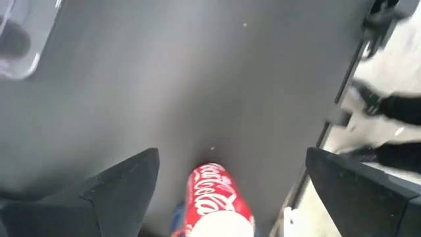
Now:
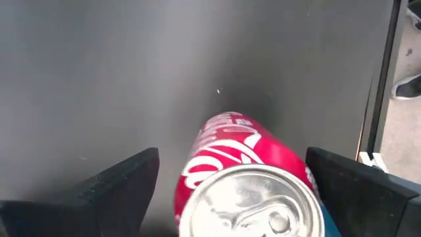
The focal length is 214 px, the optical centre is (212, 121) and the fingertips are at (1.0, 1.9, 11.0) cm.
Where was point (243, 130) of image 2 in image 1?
[227, 189]
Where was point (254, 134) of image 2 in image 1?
[233, 194]
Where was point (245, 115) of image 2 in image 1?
[226, 172]
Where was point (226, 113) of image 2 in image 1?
[215, 165]
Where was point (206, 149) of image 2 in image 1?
[207, 198]
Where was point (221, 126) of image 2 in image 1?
[214, 181]
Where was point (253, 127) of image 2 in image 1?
[232, 186]
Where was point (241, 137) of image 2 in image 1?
[226, 195]
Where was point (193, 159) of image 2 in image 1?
[199, 199]
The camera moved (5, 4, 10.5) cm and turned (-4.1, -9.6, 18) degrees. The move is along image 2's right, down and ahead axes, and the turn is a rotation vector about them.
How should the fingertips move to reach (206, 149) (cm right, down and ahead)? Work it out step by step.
Same point in image 1: (207, 198)
Lens distortion: small
Corrected for the turn = (207, 198) rotated by (4.1, 9.6, -18) degrees = (264, 175)
Disparity in x = 264 - 206 = 58 px
Pixels from centre = 264 - 212 = 52 px
Depth = (focal length × move right - pixels from centre × move ahead) / disparity = (214 × 5 - 52 × 10.5) / 58 = (1070 - 546) / 58 = 524 / 58 = 9.0 cm
Right of the camera = (x - centre x) × depth / focal length = (206 - 212) × 9.0 / 214 = -0.3 cm
Down from the camera = (y - centre y) × depth / focal length = (149 - 121) × 9.0 / 214 = 1.2 cm
Offset = (right, down, depth) - fingertips = (-0.3, 1.2, 9.0) - (1.0, 1.9, 11.0) = (-1.3, -0.7, -2.0) cm
Would the fingertips close on that exact spot? maybe
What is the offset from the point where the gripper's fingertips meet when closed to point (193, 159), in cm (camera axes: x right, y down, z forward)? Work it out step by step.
Same point in image 1: (199, 199)
Lens distortion: small
Corrected for the turn = (199, 199) rotated by (4.1, 9.6, -18) degrees = (256, 178)
Disparity in x = 256 - 193 = 63 px
Pixels from centre = 256 - 212 = 44 px
Depth = (focal length × move right - pixels from centre × move ahead) / disparity = (214 × 5 - 44 × 10.5) / 63 = (1070 - 462) / 63 = 608 / 63 = 9.7 cm
Right of the camera = (x - centre x) × depth / focal length = (193 - 212) × 9.7 / 214 = -0.9 cm
Down from the camera = (y - centre y) × depth / focal length = (159 - 121) × 9.7 / 214 = 1.7 cm
Offset = (right, down, depth) - fingertips = (-0.9, 1.7, 9.7) - (1.0, 1.9, 11.0) = (-1.9, -0.2, -1.3) cm
Would the fingertips close on that exact spot? yes
